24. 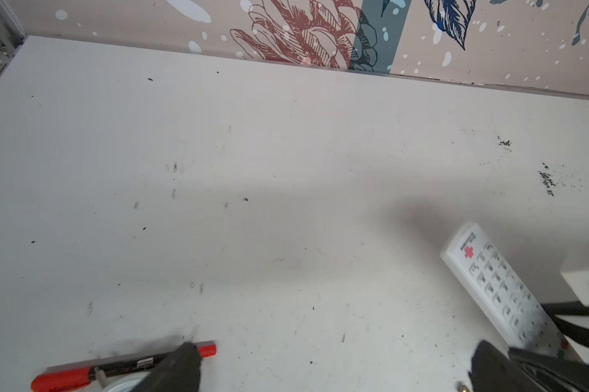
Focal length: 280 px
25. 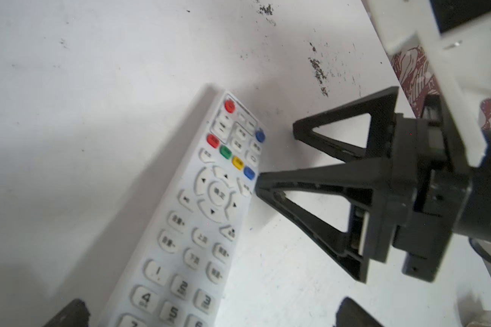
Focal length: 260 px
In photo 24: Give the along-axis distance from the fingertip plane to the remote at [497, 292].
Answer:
Around 4.9 in.
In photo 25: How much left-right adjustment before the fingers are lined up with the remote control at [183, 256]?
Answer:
Left by 0.5 in.
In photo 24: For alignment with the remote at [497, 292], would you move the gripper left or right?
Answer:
Right.
